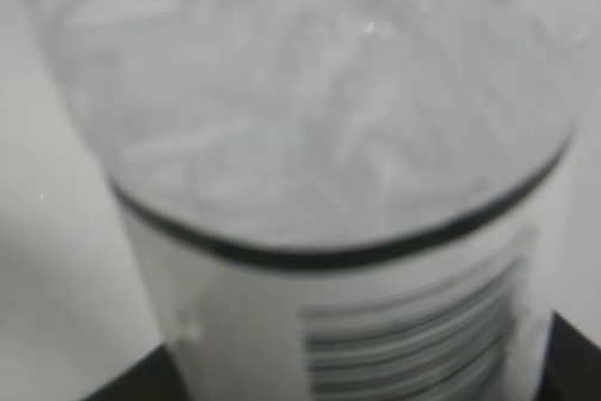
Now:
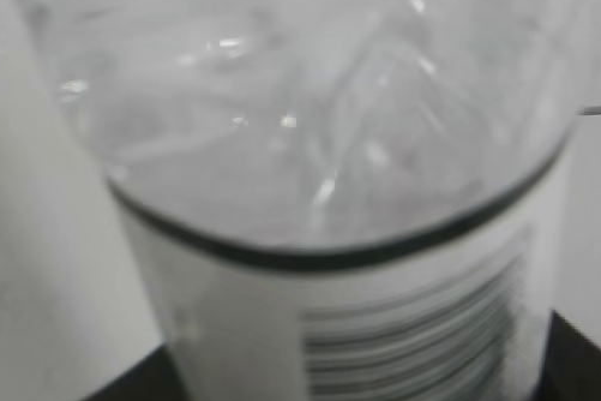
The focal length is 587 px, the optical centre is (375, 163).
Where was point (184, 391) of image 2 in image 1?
on the gripper
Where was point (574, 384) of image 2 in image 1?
on the gripper
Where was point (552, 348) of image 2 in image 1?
on the gripper
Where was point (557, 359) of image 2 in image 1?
on the gripper
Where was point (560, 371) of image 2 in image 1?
on the gripper
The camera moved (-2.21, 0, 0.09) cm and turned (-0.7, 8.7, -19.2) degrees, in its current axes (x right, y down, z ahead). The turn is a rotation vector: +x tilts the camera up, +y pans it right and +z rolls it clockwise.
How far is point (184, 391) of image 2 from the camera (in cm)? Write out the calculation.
Same point in image 1: it moves with the camera, so can't triangulate
Depth by eye ~ 7.2 cm
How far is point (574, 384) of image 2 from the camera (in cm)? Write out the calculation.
Same point in image 1: it moves with the camera, so can't triangulate
Depth by eye ~ 7.3 cm
